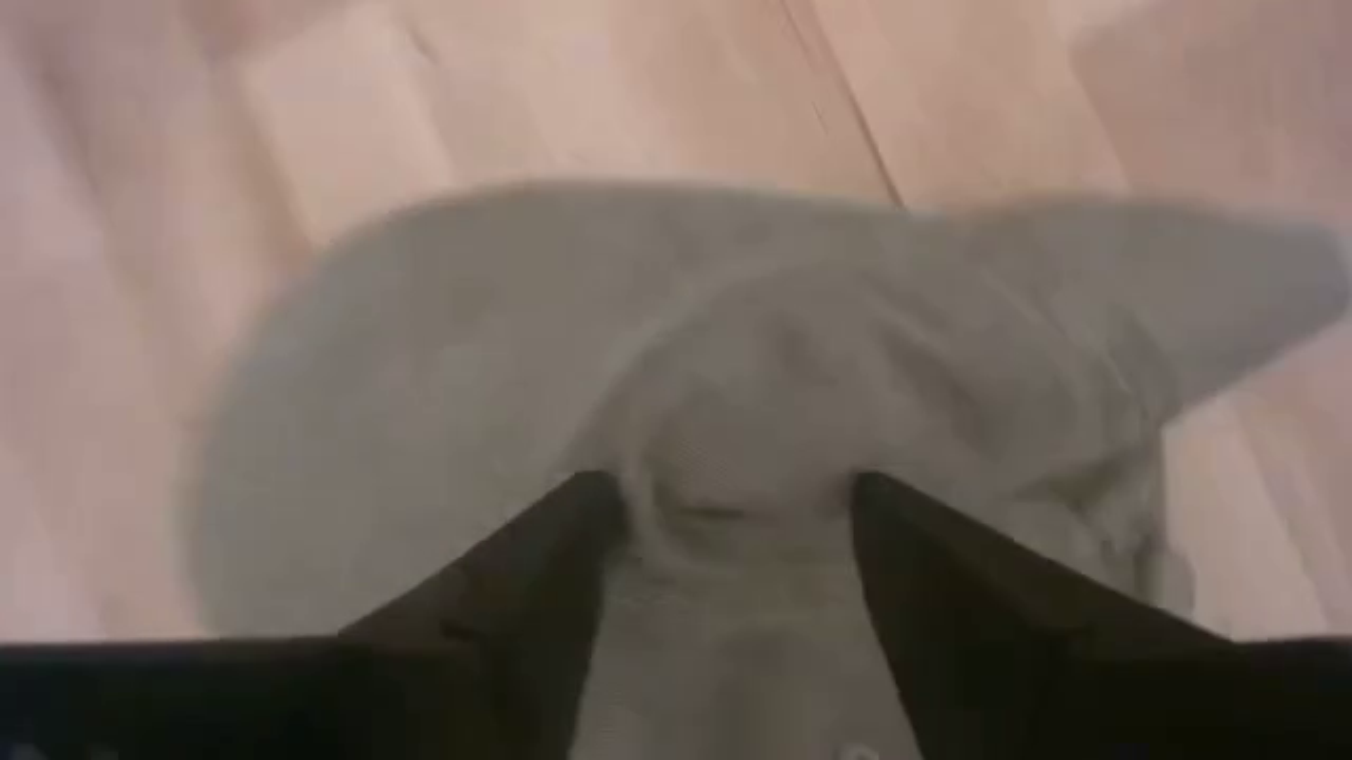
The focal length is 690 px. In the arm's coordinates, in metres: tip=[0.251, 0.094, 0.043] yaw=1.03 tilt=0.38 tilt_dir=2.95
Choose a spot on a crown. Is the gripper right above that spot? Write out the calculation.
Crown: pixel (727, 497)
Spot straight below the gripper: (746, 474)
Offset right in the image ≈ -0.003 m
Offset up in the image ≈ -0.004 m
Image right, in the arm's axes = (cos(yaw), sin(yaw)) = (cos(1.03), sin(1.03)) = (0.515, 0.857)
Image up, in the arm's axes = (-sin(yaw), cos(yaw)) = (-0.857, 0.515)
Move = offset right × image right + offset up × image up = -0.003 × (0.515, 0.857) + (-0.004) × (-0.857, 0.515) = (0.002, -0.005) m
New position = tip + move = (0.251, 0.094) + (0.002, -0.005) = (0.253, 0.089) m
Distance to move = √(0.002² + (-0.005)²) = 0.005 m
Lined up (within 0.02 m)? 0.005 < 0.02, so yes
